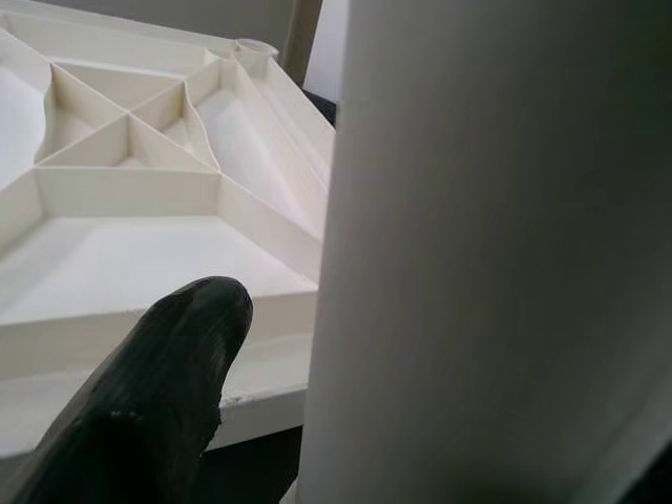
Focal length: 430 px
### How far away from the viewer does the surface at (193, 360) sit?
Close to 6.8cm.

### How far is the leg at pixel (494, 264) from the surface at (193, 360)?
I get 4.9cm.

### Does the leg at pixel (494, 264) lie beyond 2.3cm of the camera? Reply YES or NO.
YES

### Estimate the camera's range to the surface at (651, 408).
Its depth is about 5.4cm.

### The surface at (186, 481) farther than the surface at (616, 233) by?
Roughly 2.3cm farther from the camera.

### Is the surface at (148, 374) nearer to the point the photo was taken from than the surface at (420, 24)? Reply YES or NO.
NO

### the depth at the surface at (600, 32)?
I'd estimate 3.4cm.

